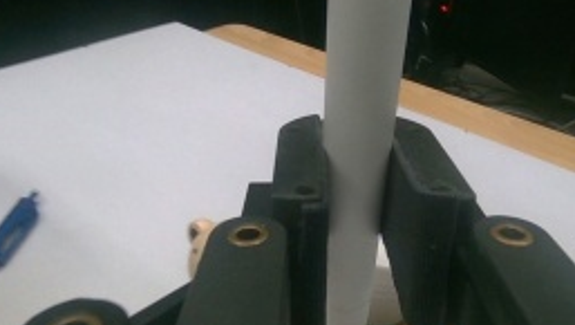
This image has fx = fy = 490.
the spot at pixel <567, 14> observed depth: 1.54 m
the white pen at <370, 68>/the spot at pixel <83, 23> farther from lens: the spot at pixel <83, 23>
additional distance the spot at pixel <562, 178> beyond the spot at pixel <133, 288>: 0.09 m
